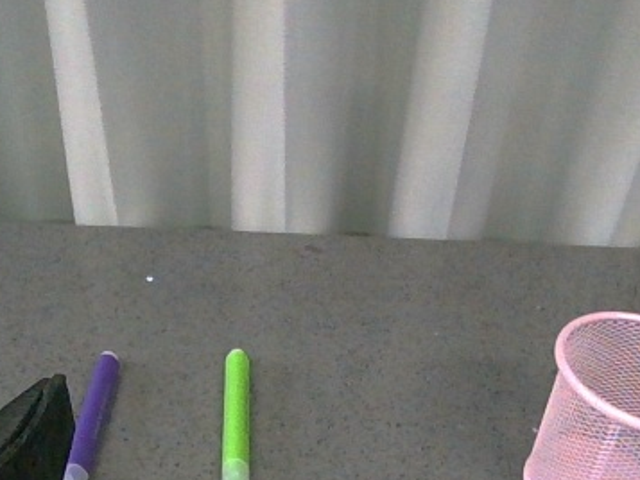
[INFO] the surface at column 212, row 74 depth from viewpoint: 24.1 inches
[INFO] the surface at column 470, row 432 depth beyond the surface at column 574, row 459: 3.5 inches
[INFO] the surface at column 33, row 151 distance from lens: 25.7 inches
[INFO] depth reading for the surface at column 276, row 280: 23.3 inches
[INFO] the surface at column 212, row 74 to the surface at column 276, row 285 dist: 7.5 inches
[INFO] camera-to-surface at column 276, row 285 distance: 23.0 inches
